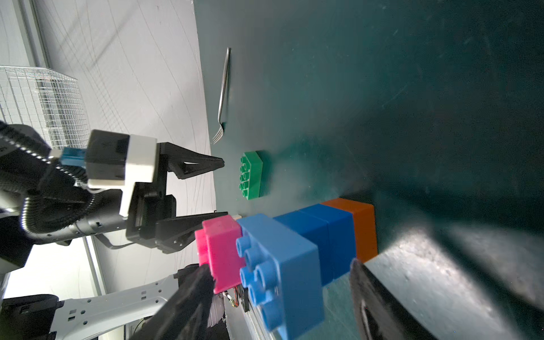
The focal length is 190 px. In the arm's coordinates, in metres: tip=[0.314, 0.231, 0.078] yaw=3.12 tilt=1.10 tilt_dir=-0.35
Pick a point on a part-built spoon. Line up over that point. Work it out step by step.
Part-built spoon: pixel (333, 235)
Where the gripper would land: (317, 260)
Error right in the picture ≈ 0.003 m
Error up in the picture ≈ 0.013 m
Picture right, in the arm's axes = (cos(yaw), sin(yaw)) = (cos(3.12), sin(3.12)) = (-1.000, 0.022)
Picture up, in the arm's axes = (-sin(yaw), cos(yaw)) = (-0.022, -1.000)
Move = error right × picture right + error up × picture up = 0.003 × (-1.000, 0.022) + 0.013 × (-0.022, -1.000) = (-0.003, -0.013) m
Goal = tip + move = (0.314, 0.231) + (-0.003, -0.013) = (0.311, 0.218) m
Distance to move = √((-0.003)² + (-0.013)²) = 0.013 m
Already lined up (within 0.02 m)? 0.013 < 0.02, so yes
